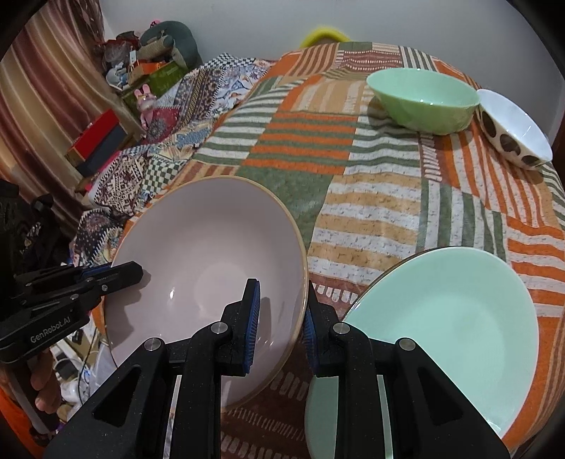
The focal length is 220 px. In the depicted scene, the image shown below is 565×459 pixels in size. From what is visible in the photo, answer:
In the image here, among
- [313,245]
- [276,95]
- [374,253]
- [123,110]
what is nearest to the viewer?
[374,253]

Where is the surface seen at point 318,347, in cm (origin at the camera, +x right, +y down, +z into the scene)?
(1.5, 4.1, 7.1)

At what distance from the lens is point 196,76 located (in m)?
0.673

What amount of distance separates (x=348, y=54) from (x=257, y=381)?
0.746m

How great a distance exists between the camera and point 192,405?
42mm

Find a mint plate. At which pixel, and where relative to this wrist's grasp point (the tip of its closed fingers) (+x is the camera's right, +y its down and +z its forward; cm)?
[455, 317], offset (12.0, 2.0, -2.7)

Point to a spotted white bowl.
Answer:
(515, 130)

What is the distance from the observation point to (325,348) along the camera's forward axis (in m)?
0.070

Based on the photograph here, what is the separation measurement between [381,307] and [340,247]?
0.059 meters

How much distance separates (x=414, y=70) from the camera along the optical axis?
191 millimetres

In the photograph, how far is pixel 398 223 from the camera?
0.148 metres

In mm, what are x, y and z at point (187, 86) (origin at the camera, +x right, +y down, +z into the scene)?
(-357, -598, 681)

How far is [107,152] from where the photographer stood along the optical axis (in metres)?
0.693

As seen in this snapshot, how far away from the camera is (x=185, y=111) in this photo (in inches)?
27.75

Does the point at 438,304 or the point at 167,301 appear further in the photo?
the point at 167,301

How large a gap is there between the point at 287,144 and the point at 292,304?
0.194 meters

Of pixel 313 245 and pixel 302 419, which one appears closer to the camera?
pixel 302 419

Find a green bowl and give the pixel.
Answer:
(422, 100)

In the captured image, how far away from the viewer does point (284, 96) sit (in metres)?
0.297

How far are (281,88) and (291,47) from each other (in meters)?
1.194
